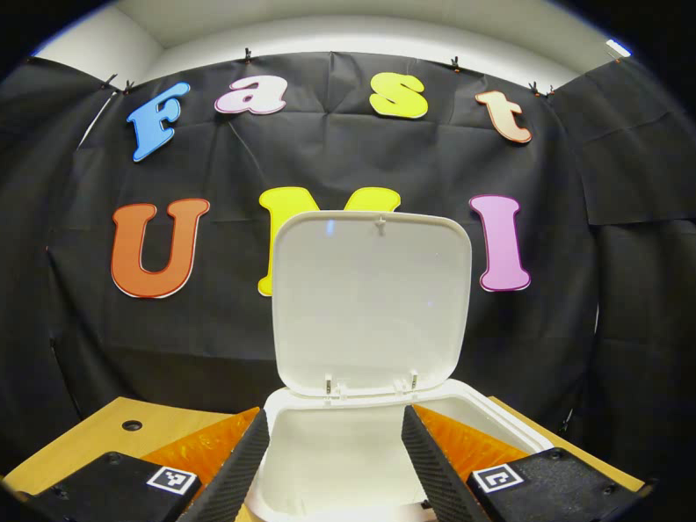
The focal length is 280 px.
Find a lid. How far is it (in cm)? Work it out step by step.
Position in the image: (373, 267)
Opposite edges: (272, 301), (467, 307)
Span in pixels = √((467 - 272)² + (307 - 301)²) = 195 px
Physical span ≈ 17.5 cm
Depth = focal length · physical span / span in pixels = 280 · 17.5 / 195 = 25.1 cm
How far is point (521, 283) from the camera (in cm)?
63.3
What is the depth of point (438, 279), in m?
0.235
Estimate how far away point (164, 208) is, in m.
0.585
